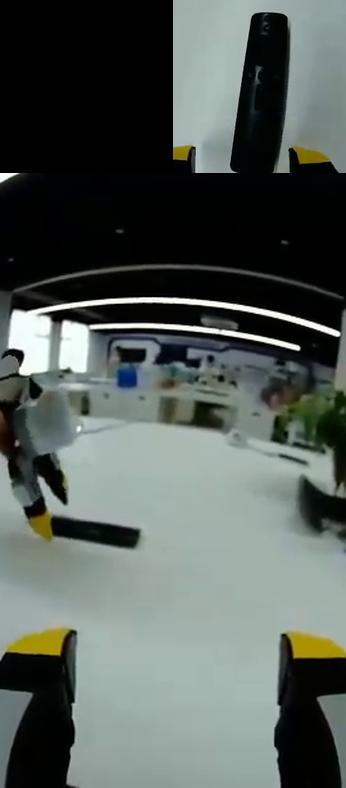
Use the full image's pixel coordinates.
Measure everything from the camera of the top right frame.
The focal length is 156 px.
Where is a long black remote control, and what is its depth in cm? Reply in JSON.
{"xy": [261, 94], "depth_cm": 13.0}
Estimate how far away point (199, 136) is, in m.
0.14
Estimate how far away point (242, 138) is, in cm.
12.3
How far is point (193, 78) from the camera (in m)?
0.16
